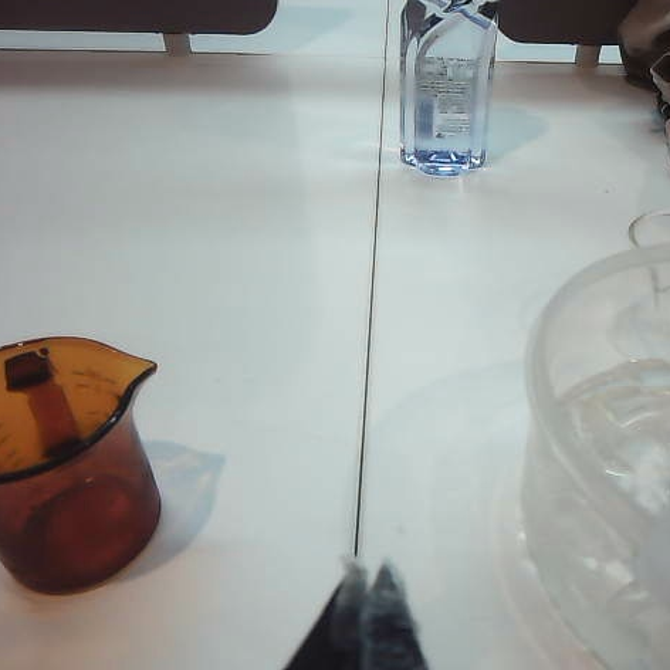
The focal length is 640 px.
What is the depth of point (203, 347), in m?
0.300
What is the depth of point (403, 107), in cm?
44.3
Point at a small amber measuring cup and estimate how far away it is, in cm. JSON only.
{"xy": [63, 486], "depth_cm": 17.8}
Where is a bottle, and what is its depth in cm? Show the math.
Location: (447, 23)
Opposite edges: (400, 79), (490, 83)
Span in pixels = sqrt((490 - 400)^2 + (83 - 79)^2) = 90 px
Real span: about 5.9 cm
Depth = focal length * real span / span in pixels = 640 * 5.9 / 90 = 42.0 cm
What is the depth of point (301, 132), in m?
0.497
